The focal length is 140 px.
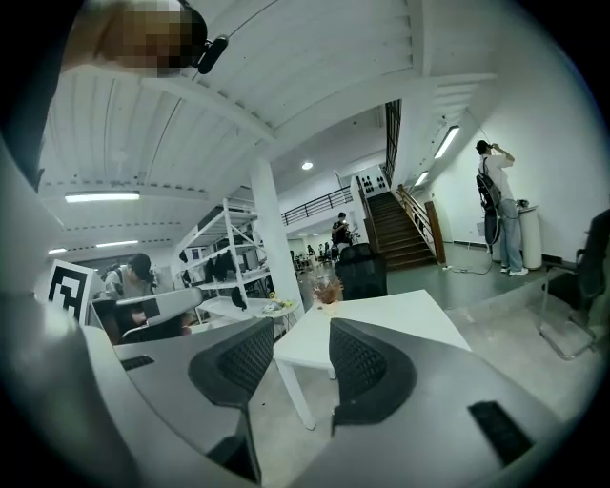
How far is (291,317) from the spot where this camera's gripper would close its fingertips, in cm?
177.1

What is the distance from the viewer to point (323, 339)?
2.006 feet

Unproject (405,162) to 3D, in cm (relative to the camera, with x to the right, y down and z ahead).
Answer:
(264.5, -219.0, 291.2)

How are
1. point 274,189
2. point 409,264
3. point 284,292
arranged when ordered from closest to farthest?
1. point 284,292
2. point 274,189
3. point 409,264

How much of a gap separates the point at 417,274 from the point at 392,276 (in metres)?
0.494

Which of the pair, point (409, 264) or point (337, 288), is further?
point (409, 264)

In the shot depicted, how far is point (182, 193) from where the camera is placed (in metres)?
2.055

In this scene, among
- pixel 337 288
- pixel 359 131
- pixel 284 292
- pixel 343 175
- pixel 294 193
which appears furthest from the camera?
pixel 294 193

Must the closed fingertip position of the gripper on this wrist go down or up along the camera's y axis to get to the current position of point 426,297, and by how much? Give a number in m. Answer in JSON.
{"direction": "down", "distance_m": 0.231}

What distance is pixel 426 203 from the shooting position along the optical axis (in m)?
2.237

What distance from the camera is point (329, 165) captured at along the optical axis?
5951 mm

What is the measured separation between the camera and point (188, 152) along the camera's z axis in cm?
139.6

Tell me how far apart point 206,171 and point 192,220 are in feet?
6.240

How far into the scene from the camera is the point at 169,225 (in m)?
3.114

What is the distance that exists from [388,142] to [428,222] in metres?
2.750

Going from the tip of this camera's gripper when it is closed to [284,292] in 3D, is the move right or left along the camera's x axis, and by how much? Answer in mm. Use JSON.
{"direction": "left", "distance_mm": 208}

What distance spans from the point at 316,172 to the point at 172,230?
622.0 cm

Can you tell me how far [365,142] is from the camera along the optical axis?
5026 millimetres

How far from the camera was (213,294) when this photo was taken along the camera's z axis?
4.846 metres

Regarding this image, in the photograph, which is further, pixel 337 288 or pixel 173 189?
pixel 173 189

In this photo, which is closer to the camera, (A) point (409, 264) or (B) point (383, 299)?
(B) point (383, 299)

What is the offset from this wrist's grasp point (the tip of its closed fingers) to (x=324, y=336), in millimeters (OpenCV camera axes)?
(116, 382, 529)

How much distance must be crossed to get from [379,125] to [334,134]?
6.361 ft

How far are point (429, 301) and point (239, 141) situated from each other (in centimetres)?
249.1

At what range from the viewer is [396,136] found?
251.4 cm

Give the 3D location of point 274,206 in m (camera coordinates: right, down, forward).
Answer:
(-0.371, -0.545, 1.831)

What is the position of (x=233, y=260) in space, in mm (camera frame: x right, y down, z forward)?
(-733, 136, 1440)
